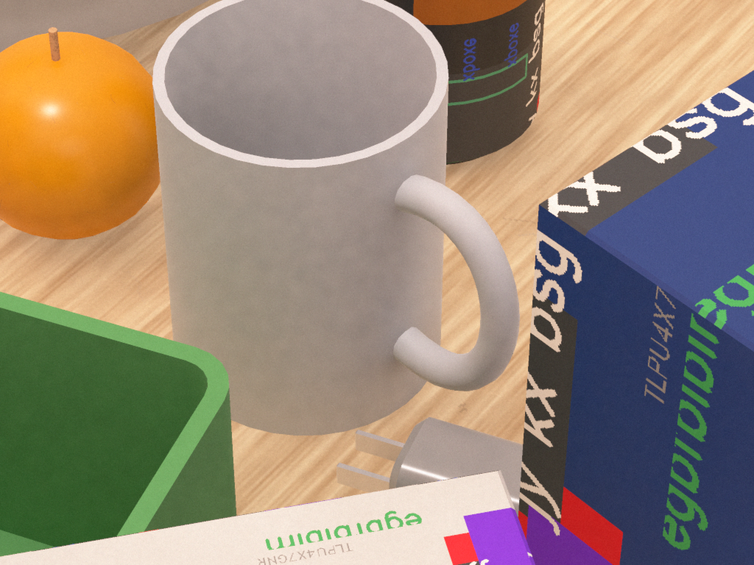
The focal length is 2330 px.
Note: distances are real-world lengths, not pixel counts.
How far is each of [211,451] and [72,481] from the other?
0.224 ft

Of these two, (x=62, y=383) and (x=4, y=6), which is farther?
(x=4, y=6)

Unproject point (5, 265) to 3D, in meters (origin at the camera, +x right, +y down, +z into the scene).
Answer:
(-0.109, -0.005, 0.684)

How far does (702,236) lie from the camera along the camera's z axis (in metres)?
0.413

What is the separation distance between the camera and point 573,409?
44.3 cm

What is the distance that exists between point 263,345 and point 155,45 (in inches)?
7.16

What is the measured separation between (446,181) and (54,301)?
0.416 ft

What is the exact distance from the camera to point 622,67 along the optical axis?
755mm

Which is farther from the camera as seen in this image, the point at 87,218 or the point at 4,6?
the point at 4,6

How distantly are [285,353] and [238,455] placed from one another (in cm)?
3.5

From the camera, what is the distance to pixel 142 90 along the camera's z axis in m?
0.669

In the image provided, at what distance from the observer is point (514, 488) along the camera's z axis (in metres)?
0.584

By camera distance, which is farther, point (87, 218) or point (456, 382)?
point (87, 218)

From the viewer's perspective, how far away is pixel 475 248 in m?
0.577

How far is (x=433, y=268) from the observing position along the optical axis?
62.3 cm

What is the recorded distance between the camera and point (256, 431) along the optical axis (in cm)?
63.6

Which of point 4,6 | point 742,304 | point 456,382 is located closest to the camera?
point 742,304

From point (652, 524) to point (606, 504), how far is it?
12 mm

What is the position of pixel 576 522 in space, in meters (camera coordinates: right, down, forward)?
(0.040, 0.048, 0.462)

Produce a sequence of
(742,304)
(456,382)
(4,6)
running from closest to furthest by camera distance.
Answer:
1. (742,304)
2. (456,382)
3. (4,6)

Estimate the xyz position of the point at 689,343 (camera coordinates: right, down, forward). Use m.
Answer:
(0.054, 0.011, 0.405)

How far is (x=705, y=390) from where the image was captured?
0.408m

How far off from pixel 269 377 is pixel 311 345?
0.057 ft
